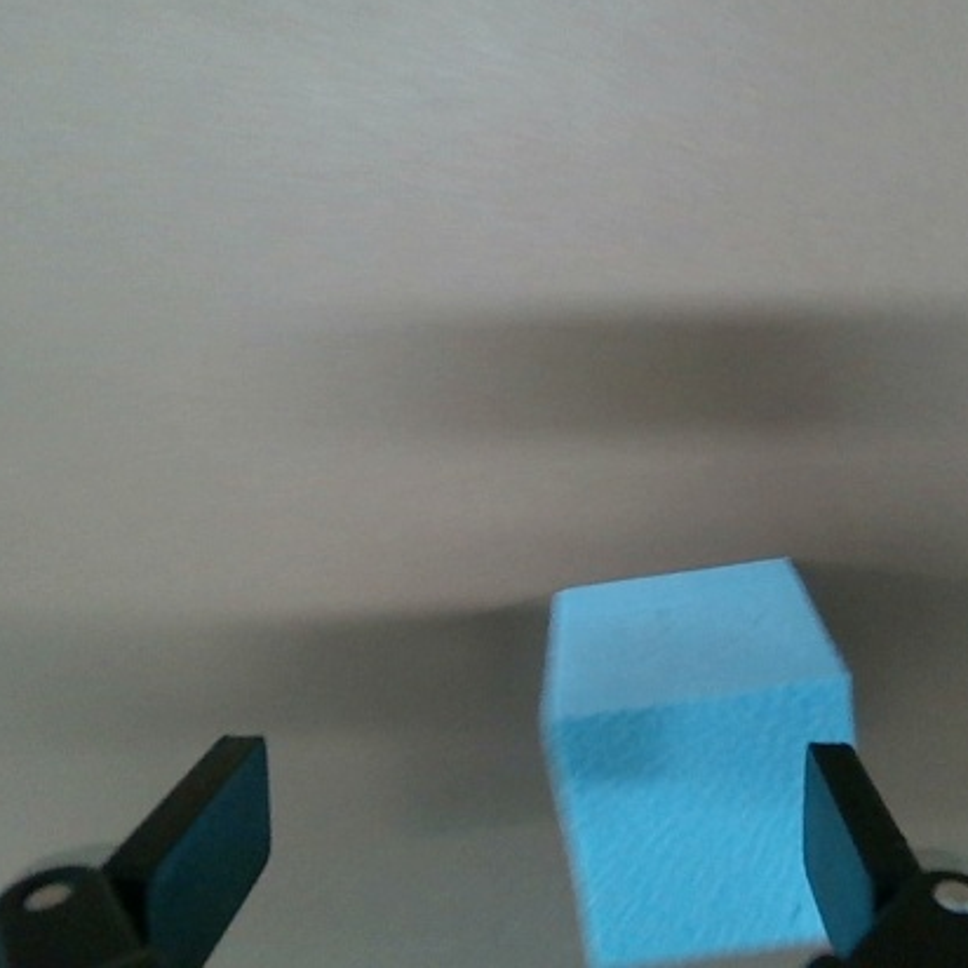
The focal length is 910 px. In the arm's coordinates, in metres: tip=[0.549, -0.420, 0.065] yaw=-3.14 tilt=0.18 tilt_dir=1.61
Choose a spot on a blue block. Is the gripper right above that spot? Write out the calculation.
Blue block: pixel (689, 757)
Going straight down, the gripper lands at: (544, 703)
Gap right in the image ≈ 0.028 m
Gap up in the image ≈ -0.005 m
Image right, in the arm's axes = (cos(yaw), sin(yaw)) = (cos(-3.14), sin(-3.14)) = (-1.000, -0.002)
Image up, in the arm's axes = (-sin(yaw), cos(yaw)) = (0.002, -1.000)
Move = gap right · image right + gap up · image up = 0.028 · (-1.000, -0.002) + (-0.005) · (0.002, -1.000) = (-0.028, 0.005) m
Goal = tip + move = (0.549, -0.420) + (-0.028, 0.005) = (0.521, -0.415) m
Distance to move = √((-0.028)² + 0.005²) = 0.028 m
Lined up (within 0.02 m)? 0.028 ≥ 0.02, so no
